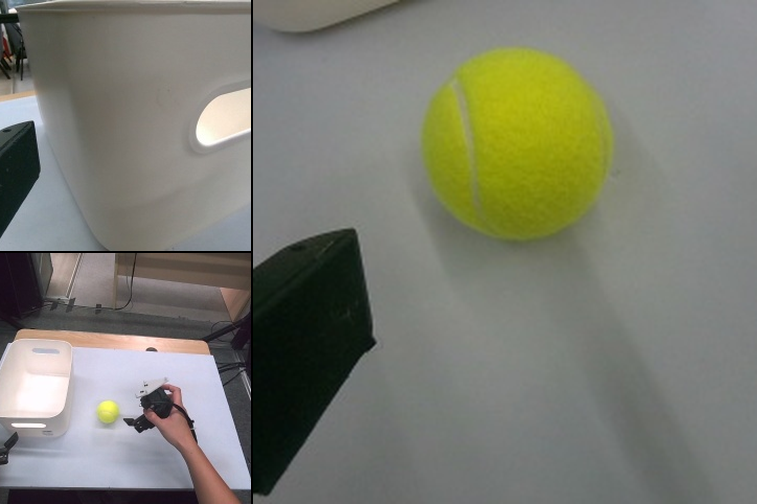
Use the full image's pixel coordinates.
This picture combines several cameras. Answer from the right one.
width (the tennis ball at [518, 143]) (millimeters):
63
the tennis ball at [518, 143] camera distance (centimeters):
13.6
